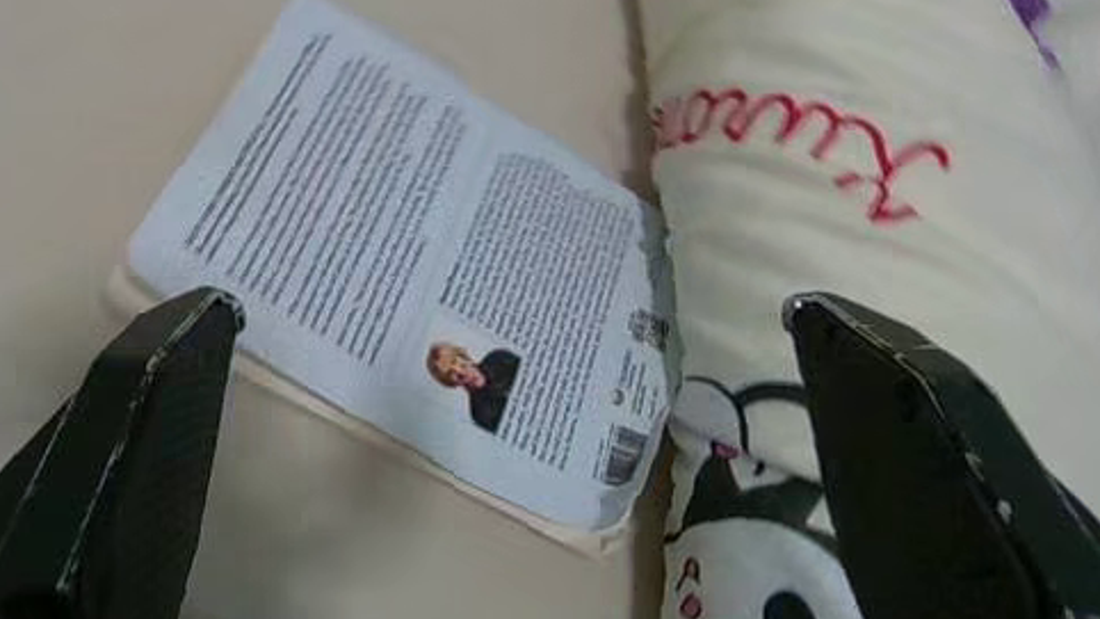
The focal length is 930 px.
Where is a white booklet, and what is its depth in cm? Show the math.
Location: (411, 259)
Edges: (198, 140), (671, 394)
Size in the image = sqrt((671 - 198)^2 + (394 - 140)^2) = 537 px
True size: about 17.4 cm
Distance = focal length * true size / size in the image = 930 * 17.4 / 537 = 30.1 cm
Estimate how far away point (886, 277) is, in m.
0.272
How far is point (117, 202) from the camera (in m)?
0.290
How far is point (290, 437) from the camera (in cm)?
27.4
